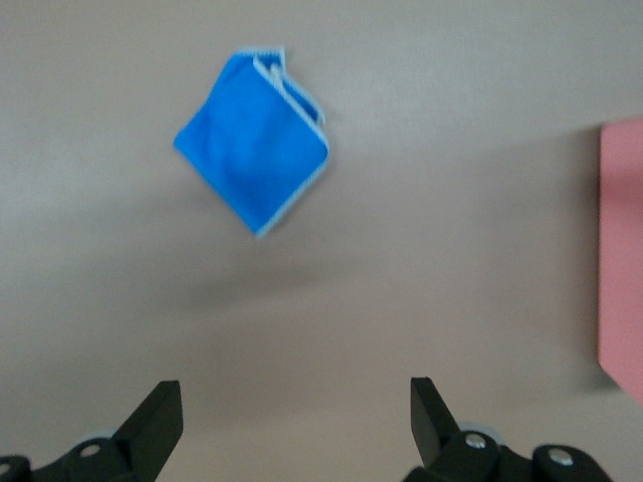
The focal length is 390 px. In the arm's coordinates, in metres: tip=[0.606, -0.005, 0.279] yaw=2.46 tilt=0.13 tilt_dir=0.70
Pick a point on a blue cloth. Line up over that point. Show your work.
Blue cloth: pixel (255, 143)
Going straight down, the gripper lands at: (317, 234)
Gap right in the picture ≈ -0.062 m
Gap up in the picture ≈ 0.103 m
Picture right, in the arm's axes = (cos(yaw), sin(yaw)) = (cos(2.46), sin(2.46)) = (-0.777, 0.630)
Picture up, in the arm's axes = (-sin(yaw), cos(yaw)) = (-0.630, -0.777)
Move = gap right · picture right + gap up · picture up = -0.062 · (-0.777, 0.630) + 0.103 · (-0.630, -0.777) = (-0.017, -0.119) m
Goal = tip + move = (0.606, -0.005) + (-0.017, -0.119) = (0.589, -0.124) m
Length of the move = √((-0.017)² + (-0.119)²) = 0.120 m
Lined up to begin with (within 0.02 m)? 0.120 ≥ 0.02, so no
